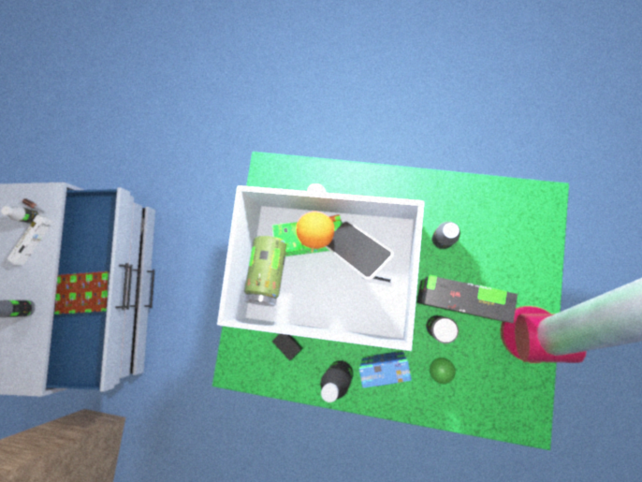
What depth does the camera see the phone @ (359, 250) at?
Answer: 36.2 inches
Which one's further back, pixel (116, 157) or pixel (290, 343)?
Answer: Pixel (116, 157)
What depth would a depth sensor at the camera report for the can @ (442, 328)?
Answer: 35.3 inches
